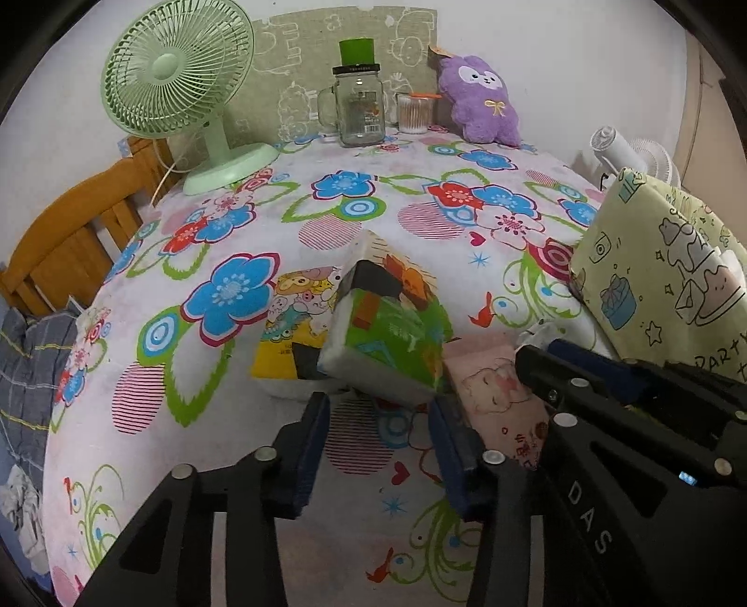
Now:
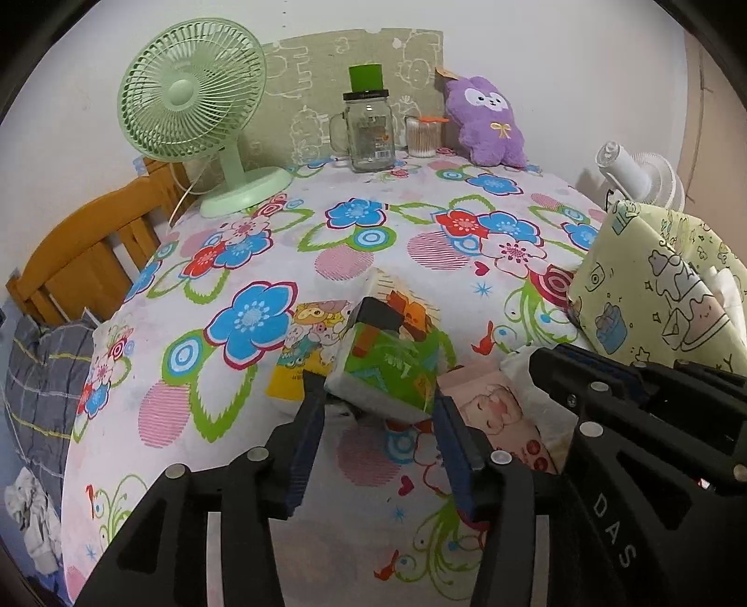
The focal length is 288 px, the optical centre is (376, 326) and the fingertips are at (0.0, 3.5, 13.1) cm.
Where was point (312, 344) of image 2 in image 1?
[299, 314]
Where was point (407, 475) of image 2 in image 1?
[401, 461]
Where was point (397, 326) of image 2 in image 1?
[397, 293]
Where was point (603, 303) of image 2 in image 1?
[609, 275]
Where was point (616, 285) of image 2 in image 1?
[623, 256]
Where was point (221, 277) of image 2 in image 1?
[201, 252]
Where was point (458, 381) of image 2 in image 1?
[460, 352]
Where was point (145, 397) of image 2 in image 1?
[120, 380]
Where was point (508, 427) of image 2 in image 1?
[516, 406]
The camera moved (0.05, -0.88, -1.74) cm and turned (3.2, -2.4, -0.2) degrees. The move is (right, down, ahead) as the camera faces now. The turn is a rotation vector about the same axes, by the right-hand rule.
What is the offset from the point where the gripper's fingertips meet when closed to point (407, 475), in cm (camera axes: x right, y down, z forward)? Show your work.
Match in image 1: (401, 461)
Lens distortion: too large to triangulate
Depth by eye ~ 13.1 cm
Right of the camera ~ 1.6 cm
Down from the camera ~ 7.5 cm
Offset = (right, down, depth) - fingertips = (1.6, 7.5, 13.1) - (0.0, 3.5, 13.1) = (1.6, 4.0, 0.0) cm
Between the fingers? no
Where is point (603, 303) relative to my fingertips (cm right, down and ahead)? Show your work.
Match in image 1: (609, 275)
Lens distortion: too large to triangulate
Depth by eye ~ 14.3 cm
Right of the camera ~ 14.7 cm
Down from the camera ~ -1.5 cm
Offset = (right, down, depth) - fingertips = (14.7, -1.5, 14.3) - (0.0, 3.5, 13.1) = (14.7, -5.0, 1.2) cm
Between the fingers? no
